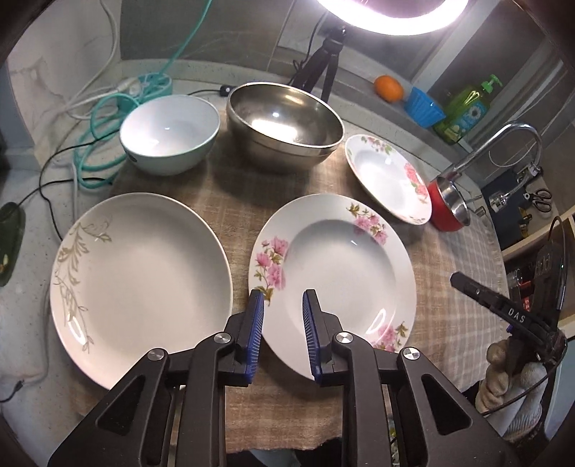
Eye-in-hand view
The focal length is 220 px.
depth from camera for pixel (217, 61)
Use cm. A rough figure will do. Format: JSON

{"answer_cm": 34}

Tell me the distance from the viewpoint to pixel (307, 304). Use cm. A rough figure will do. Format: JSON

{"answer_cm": 11}

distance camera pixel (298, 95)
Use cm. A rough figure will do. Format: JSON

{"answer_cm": 27}

